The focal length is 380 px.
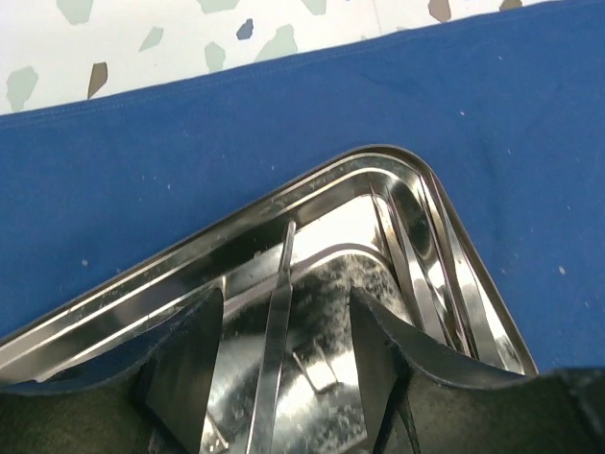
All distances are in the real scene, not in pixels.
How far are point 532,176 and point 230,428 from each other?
19.4 centimetres

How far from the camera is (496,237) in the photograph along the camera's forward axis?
187mm

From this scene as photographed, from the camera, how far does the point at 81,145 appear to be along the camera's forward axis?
0.563ft

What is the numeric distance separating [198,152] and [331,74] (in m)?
0.07

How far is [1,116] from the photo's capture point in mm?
170

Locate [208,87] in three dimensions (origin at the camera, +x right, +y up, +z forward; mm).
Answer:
(-44, 66, 178)

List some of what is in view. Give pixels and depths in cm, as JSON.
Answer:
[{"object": "tray", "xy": [235, 228], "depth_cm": 17.4}, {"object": "slim silver instrument", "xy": [279, 305], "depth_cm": 17.7}]

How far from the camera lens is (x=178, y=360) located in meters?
0.09

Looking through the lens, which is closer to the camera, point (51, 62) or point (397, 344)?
point (397, 344)

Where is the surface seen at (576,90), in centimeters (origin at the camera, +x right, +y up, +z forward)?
(14.3, 7.1, 19.1)

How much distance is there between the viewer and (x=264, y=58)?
18.2 centimetres

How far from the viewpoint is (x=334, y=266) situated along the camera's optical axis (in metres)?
0.18

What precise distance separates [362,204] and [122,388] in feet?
0.44

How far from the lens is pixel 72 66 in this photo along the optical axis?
176 mm

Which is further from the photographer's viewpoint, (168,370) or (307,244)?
(307,244)

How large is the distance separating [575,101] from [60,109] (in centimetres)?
25.4

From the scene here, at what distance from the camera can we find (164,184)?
0.17 meters

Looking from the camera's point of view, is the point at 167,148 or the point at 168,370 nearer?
the point at 168,370
